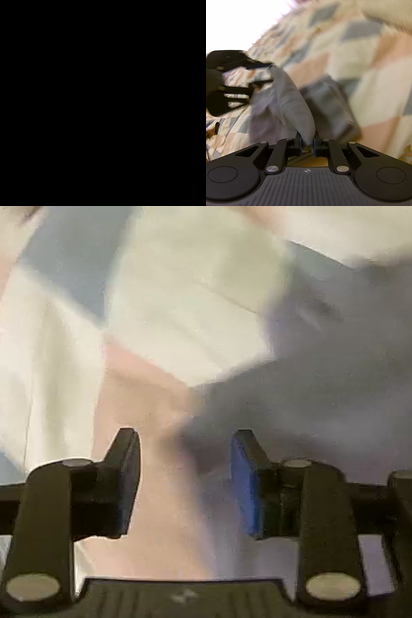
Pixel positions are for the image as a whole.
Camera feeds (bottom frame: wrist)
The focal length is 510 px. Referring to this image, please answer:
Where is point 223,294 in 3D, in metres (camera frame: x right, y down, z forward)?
(0.011, -0.072, 0.312)

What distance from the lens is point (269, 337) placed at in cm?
28.8

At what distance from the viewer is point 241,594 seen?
0.066 meters

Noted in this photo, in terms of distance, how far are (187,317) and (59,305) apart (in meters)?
0.117

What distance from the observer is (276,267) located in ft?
1.004

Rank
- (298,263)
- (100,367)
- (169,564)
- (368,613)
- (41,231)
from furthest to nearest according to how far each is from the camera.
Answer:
(41,231) → (100,367) → (298,263) → (169,564) → (368,613)

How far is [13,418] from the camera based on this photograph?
0.374m

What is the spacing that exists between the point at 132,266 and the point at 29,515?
29.2 centimetres

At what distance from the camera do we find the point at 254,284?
0.305 m

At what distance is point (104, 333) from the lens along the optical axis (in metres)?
0.349

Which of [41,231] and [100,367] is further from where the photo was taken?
[41,231]

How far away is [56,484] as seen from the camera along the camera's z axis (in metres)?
0.098

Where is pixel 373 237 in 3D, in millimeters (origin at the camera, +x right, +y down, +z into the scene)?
(97, -96, 271)

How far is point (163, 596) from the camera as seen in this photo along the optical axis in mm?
66

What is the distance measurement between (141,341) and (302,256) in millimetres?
116

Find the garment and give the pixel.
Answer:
[367,359]

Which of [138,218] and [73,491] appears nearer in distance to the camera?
[73,491]

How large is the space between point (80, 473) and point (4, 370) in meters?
0.320
